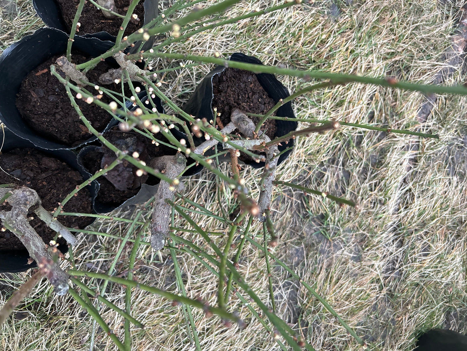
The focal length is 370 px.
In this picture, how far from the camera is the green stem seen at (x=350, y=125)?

414 mm.

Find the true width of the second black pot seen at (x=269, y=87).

Best guess: 151 mm.

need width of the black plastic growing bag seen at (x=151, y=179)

Just about 152 mm.

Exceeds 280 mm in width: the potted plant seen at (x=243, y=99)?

No

